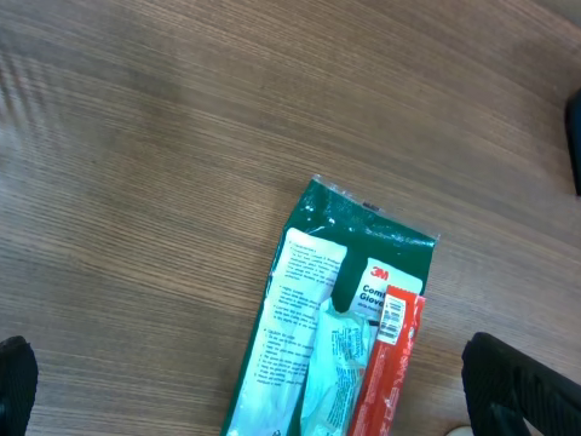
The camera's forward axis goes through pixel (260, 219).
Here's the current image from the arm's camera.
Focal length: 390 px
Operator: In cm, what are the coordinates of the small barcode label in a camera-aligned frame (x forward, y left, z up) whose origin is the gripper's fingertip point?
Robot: (18.4, -9.7, -3.3)
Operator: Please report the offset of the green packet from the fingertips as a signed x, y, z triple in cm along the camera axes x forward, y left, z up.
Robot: (21.8, -7.4, 0.7)
